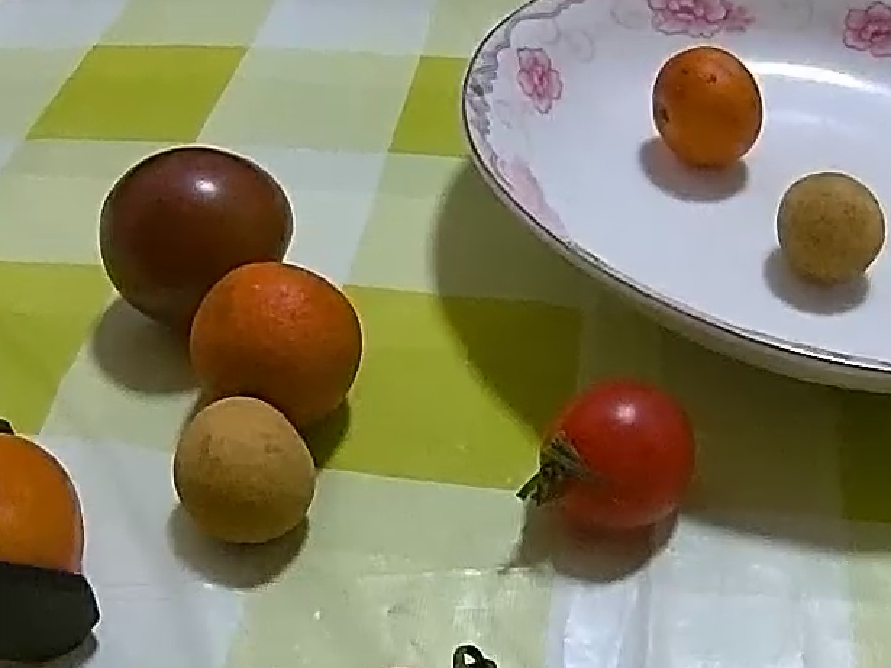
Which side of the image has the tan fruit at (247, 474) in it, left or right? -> left
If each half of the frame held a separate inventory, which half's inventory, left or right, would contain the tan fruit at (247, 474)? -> left
